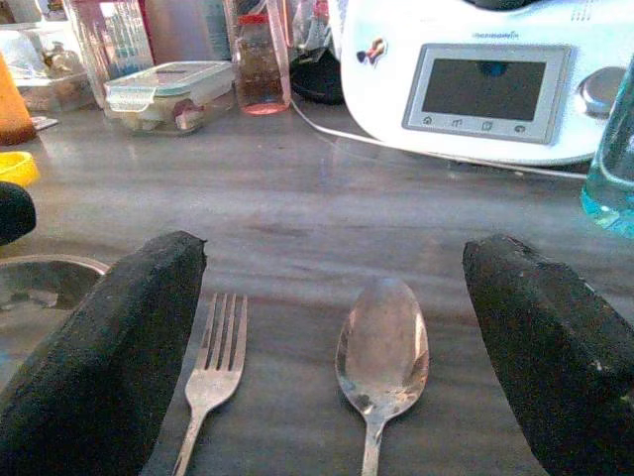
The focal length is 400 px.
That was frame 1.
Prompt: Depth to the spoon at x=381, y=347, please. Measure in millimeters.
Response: 193

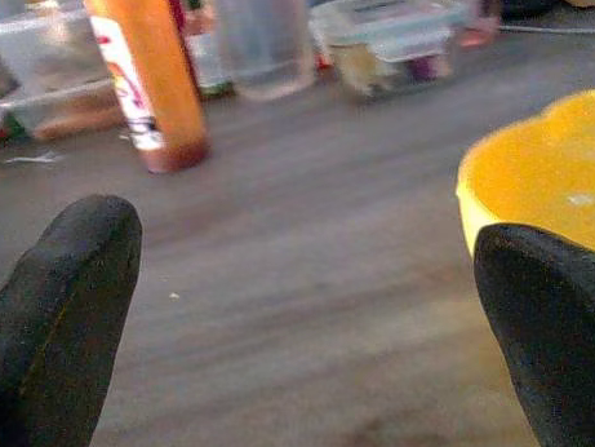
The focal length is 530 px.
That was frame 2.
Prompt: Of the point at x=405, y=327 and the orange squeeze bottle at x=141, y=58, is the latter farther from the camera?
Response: yes

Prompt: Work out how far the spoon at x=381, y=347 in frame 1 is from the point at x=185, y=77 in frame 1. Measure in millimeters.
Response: 420

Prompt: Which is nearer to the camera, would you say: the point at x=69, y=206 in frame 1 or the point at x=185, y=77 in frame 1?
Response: point at x=69, y=206 in frame 1

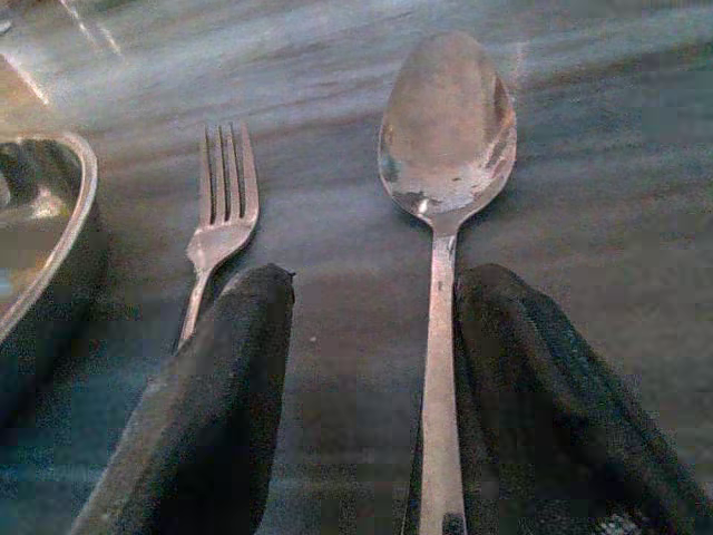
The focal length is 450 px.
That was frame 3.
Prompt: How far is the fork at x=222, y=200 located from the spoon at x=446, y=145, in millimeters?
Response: 83

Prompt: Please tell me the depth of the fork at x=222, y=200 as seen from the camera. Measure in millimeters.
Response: 166

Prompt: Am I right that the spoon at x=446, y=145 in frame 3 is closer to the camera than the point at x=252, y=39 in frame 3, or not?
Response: yes

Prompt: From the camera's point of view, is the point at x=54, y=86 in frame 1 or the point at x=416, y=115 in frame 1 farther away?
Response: point at x=54, y=86 in frame 1

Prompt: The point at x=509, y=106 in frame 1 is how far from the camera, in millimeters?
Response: 324

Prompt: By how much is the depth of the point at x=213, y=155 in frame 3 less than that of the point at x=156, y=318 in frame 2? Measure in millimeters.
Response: 70

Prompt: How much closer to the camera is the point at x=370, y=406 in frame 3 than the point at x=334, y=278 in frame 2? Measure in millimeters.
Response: 164

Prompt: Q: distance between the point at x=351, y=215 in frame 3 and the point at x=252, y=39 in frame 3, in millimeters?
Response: 187

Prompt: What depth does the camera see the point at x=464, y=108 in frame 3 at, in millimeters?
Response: 139

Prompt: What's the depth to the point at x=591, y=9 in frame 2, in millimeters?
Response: 531

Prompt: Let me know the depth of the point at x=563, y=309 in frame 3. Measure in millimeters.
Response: 99

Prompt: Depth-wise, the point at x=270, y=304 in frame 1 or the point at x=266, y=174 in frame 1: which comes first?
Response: point at x=270, y=304 in frame 1

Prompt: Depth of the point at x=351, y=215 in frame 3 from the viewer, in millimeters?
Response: 141

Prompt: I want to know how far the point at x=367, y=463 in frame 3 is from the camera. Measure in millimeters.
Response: 92

